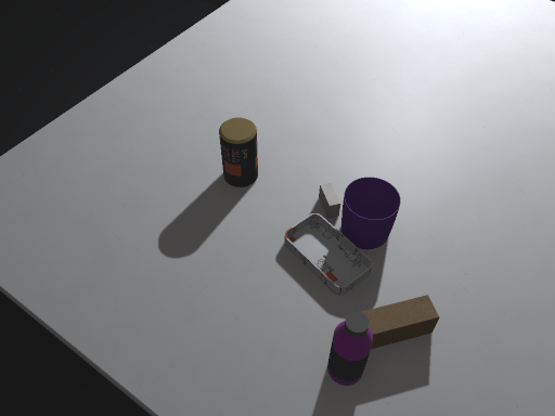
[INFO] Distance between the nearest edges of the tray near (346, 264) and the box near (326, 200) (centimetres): 2 centimeters
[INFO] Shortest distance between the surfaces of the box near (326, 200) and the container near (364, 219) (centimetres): 1 centimeter
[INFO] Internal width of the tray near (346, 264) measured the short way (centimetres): 7 centimeters
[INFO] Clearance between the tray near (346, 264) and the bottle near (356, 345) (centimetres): 10 centimeters
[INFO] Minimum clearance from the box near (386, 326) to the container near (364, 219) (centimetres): 13 centimeters
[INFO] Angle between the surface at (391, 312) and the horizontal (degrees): 0°
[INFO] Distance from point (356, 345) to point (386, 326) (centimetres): 11 centimeters
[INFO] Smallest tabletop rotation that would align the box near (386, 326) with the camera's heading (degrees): 74°
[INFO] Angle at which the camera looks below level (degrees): 51°
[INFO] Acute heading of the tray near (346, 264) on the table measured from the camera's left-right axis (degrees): 50°
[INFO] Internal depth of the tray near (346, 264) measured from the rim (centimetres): 2 centimeters
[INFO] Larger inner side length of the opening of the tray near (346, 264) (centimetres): 14 centimeters
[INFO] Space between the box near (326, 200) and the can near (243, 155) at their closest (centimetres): 12 centimeters
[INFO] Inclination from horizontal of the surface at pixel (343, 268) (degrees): 0°
